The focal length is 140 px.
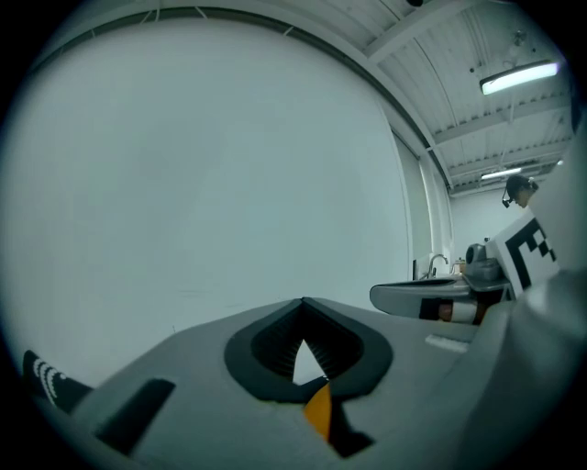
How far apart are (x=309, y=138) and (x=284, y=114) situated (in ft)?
0.417

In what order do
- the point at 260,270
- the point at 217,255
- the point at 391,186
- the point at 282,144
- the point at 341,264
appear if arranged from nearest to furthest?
the point at 217,255 < the point at 260,270 < the point at 282,144 < the point at 341,264 < the point at 391,186

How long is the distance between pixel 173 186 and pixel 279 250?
30.9cm

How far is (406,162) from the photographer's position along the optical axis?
1426 millimetres

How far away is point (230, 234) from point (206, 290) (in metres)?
0.144

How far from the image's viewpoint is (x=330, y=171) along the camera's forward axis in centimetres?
47.6

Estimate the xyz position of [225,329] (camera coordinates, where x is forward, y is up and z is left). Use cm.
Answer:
(6.1, -5.2, 3.9)

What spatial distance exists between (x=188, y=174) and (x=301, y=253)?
362 mm

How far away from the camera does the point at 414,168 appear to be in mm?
1581

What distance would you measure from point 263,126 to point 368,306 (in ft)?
2.594

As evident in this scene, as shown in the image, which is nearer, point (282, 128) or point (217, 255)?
point (217, 255)

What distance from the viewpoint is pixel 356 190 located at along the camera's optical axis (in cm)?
53.6

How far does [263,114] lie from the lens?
0.371 m

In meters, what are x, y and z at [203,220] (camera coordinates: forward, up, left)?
(0.285, 0.029, 0.218)

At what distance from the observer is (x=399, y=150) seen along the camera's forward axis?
1343 millimetres

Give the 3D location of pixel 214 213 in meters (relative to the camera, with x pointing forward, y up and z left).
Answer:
(0.298, 0.047, 0.196)

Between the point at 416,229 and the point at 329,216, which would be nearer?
the point at 329,216

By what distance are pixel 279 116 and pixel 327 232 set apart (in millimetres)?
440

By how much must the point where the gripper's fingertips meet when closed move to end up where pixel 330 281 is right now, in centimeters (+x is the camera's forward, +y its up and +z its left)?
(32.7, -10.5, -10.2)

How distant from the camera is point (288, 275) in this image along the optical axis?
37.1cm

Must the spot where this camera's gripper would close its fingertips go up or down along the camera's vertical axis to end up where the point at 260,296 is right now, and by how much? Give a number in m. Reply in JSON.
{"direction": "down", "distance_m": 0.107}

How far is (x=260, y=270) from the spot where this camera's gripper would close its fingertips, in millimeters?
253

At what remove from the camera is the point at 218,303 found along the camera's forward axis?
0.930ft

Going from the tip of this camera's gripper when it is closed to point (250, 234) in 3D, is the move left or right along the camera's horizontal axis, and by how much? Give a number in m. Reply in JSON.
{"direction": "left", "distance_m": 0.123}

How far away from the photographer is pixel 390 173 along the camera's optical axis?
0.720m

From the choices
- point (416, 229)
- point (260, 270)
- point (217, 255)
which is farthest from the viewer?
point (416, 229)

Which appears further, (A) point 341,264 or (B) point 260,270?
(A) point 341,264
